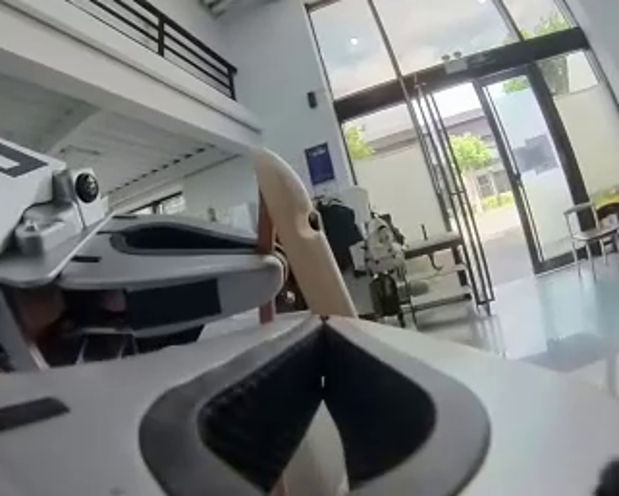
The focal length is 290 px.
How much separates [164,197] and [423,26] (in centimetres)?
473.0

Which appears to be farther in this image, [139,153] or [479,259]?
[139,153]

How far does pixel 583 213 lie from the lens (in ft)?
8.43

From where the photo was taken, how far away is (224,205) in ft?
12.64

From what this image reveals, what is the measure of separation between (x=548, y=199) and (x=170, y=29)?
4869 millimetres

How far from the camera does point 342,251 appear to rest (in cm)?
316.2

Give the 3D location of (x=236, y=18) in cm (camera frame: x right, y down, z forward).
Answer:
(-121.5, -348.4, 353.5)

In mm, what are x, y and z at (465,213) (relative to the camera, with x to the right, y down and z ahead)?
(1525, -287, 2621)

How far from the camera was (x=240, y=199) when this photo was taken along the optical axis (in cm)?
376.5

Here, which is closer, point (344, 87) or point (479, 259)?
point (479, 259)

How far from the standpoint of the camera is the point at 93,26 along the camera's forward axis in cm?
137.5

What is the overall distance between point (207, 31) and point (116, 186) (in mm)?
2951

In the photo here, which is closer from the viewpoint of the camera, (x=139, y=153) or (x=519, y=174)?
(x=519, y=174)

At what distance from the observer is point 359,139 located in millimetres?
3486

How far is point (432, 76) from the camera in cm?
297.7

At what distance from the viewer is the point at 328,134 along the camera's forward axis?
3297mm

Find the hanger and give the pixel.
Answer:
(299, 230)

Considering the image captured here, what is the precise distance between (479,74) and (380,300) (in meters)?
2.94
